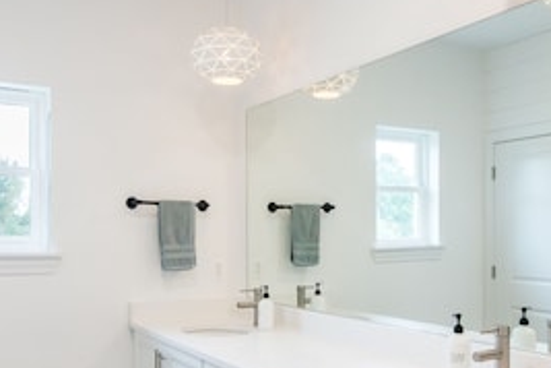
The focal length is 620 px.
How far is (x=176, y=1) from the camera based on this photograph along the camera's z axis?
3.47 meters

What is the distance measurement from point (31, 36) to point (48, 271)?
113cm

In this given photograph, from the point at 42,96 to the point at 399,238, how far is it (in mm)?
1894

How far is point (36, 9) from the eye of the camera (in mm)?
3111

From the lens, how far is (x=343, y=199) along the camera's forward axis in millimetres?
2804

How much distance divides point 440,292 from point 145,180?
68.0 inches

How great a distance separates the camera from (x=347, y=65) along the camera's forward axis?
2.75m

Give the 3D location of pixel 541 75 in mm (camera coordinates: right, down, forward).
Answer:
(804, -320, 1880)

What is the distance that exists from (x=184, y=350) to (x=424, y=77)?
1443 mm

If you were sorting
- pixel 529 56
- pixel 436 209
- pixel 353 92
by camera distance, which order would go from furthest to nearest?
1. pixel 353 92
2. pixel 436 209
3. pixel 529 56

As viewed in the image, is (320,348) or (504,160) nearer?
(504,160)

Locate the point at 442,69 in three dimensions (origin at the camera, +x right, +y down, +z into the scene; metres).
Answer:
(0.60, -0.40, 2.23)

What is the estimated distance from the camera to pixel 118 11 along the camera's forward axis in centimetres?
330

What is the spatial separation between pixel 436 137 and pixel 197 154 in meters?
1.55

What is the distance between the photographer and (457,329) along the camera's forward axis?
1.94 metres

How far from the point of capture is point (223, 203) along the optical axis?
350 cm

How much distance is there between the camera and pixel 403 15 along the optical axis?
2440mm

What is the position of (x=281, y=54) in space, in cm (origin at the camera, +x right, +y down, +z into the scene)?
(4, -64, 322)

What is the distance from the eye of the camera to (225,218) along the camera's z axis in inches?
137

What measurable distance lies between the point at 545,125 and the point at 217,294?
207cm

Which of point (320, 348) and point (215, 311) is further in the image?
point (215, 311)

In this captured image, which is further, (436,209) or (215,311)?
(215,311)

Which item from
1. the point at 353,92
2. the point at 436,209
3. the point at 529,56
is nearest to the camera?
the point at 529,56
